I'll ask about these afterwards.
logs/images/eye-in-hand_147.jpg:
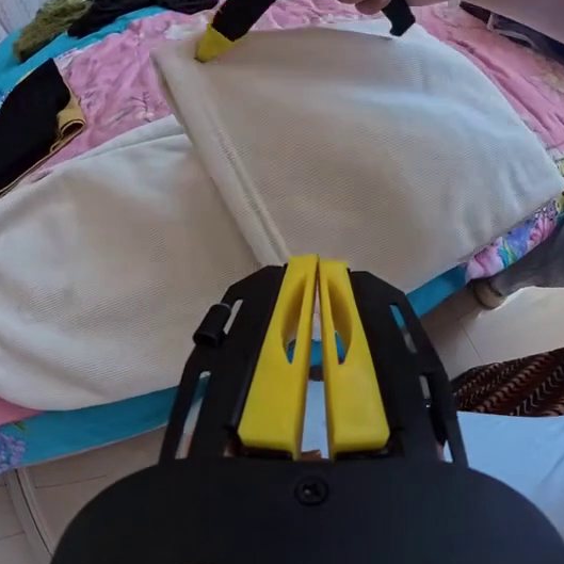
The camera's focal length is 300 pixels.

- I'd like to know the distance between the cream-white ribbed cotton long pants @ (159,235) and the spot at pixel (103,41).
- 0.719 meters
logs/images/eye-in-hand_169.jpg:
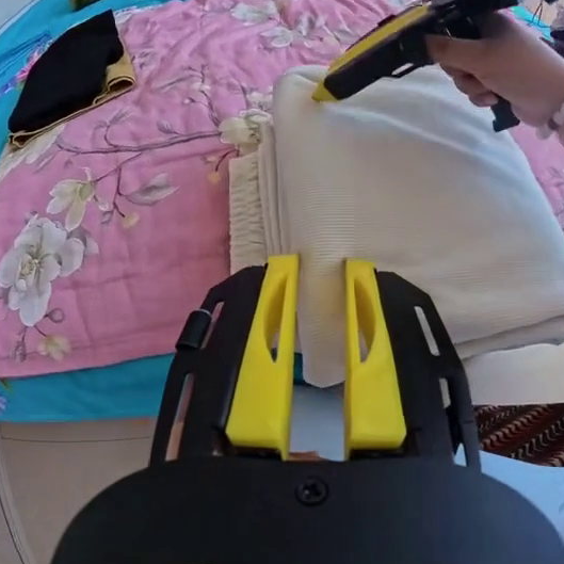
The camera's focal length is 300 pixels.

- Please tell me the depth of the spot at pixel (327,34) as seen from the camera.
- 0.451 meters
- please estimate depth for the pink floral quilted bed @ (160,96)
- 0.362 meters
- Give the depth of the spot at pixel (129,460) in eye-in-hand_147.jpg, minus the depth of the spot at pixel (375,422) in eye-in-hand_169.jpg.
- 0.642 meters
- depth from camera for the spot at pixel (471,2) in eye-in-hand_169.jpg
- 0.096 meters
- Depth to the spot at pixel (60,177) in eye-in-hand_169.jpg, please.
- 0.305 meters
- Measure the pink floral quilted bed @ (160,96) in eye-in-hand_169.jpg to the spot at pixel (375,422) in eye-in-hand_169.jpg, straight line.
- 0.463 meters
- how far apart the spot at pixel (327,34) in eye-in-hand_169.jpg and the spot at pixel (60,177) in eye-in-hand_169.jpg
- 0.522 meters
